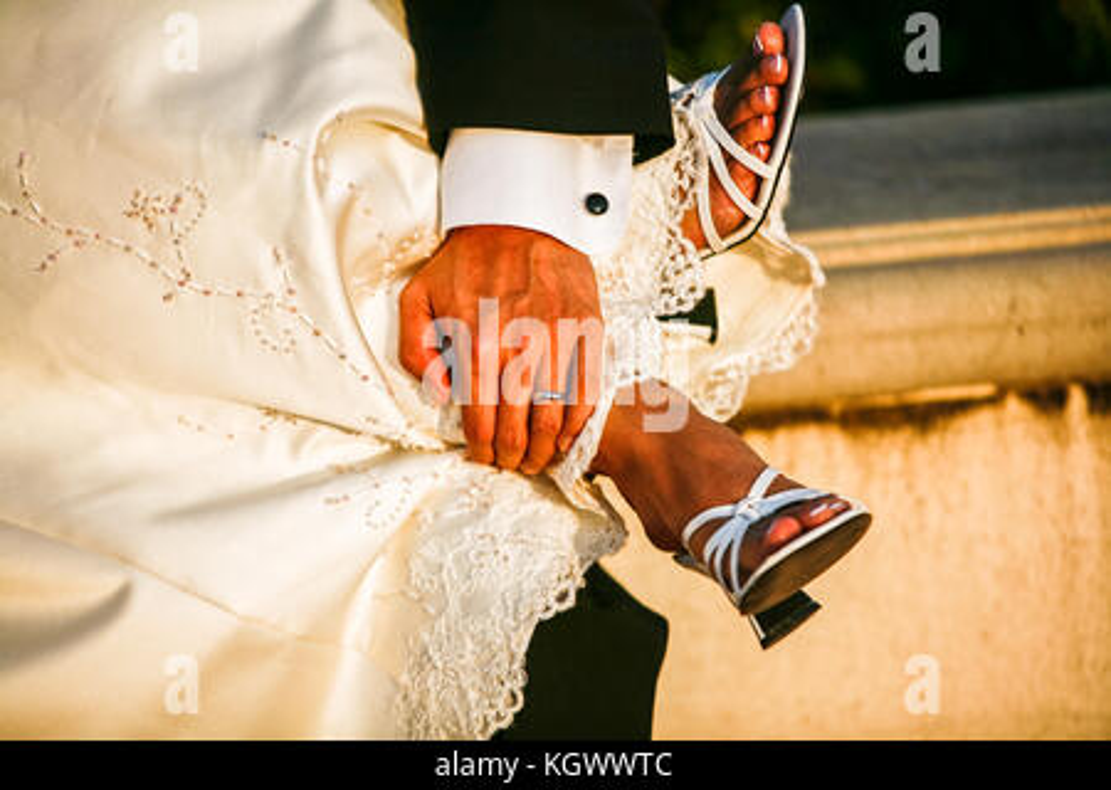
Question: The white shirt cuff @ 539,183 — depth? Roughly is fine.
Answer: 80 cm

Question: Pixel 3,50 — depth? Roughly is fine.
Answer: 79 cm

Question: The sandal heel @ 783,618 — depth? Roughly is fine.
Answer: 77 cm

